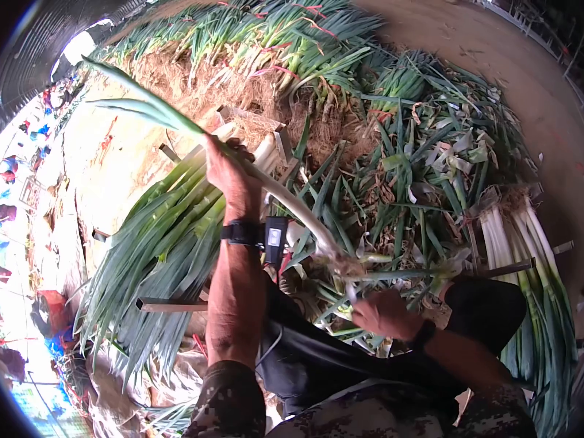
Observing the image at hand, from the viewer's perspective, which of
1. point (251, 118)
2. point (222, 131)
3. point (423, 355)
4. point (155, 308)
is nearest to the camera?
point (423, 355)

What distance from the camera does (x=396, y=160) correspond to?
0.815 meters

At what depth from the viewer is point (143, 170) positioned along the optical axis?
1191mm

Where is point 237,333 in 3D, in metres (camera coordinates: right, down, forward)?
(-0.078, 0.159, 0.277)

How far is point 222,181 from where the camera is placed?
33.8 centimetres

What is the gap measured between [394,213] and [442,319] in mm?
461

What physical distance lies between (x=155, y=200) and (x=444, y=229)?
3.325ft

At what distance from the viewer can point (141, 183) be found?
3.821ft

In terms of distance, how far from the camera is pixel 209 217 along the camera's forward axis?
1.930ft

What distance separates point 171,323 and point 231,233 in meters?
0.470

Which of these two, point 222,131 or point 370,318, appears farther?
point 222,131

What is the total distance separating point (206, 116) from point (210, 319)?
1335 millimetres

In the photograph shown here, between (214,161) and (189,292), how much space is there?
0.414m

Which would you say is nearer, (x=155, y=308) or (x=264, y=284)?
(x=264, y=284)

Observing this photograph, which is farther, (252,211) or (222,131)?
(222,131)

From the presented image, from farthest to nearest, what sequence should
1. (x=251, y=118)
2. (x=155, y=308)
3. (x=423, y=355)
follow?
(x=251, y=118), (x=155, y=308), (x=423, y=355)

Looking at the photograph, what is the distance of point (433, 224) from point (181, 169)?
3.033ft

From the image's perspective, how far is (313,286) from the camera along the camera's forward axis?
0.796 m

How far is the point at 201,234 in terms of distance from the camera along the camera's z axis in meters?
0.573

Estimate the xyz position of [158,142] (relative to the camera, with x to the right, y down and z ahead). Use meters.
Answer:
(-0.889, -0.500, 1.228)

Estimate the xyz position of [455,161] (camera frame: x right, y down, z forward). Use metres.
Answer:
(0.628, -0.224, 0.678)

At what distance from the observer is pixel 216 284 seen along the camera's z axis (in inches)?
12.12

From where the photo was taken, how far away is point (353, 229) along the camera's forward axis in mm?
845
